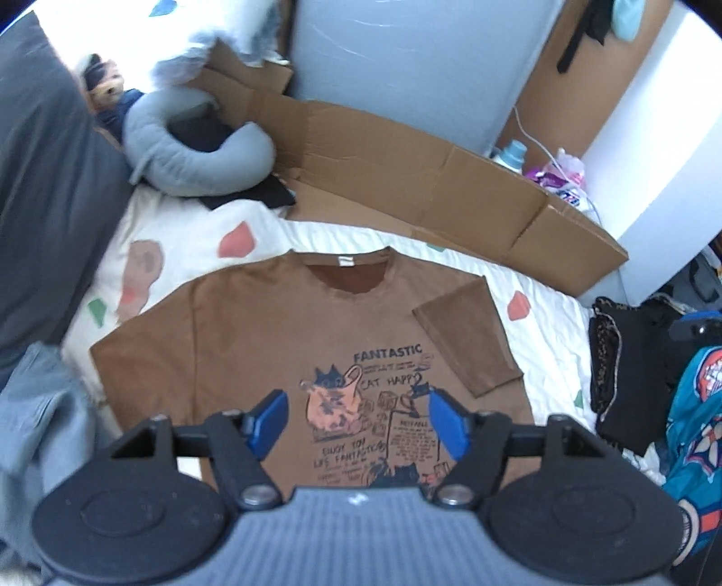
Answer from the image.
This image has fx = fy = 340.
What's the depth to point 92,258?
=> 40.4 cm
Which of point 447,341 and point 199,410 is at the greater distance from the camera?
=> point 447,341
Say the depth of point 391,249.
=> 58.7 cm
what is distance of the unfolded sleeve at 144,347 to the camera
=> 41.2 cm
